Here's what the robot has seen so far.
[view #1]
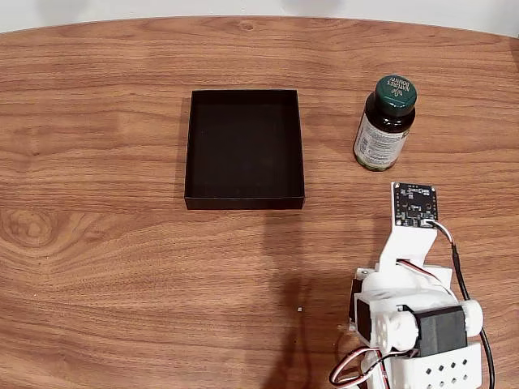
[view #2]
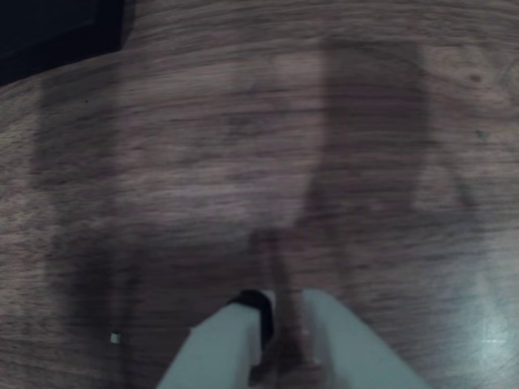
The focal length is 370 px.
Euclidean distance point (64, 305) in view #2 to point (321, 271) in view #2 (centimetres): 10
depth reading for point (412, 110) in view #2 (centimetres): 13
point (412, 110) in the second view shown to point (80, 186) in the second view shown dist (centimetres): 13
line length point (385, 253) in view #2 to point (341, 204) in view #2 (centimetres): 2
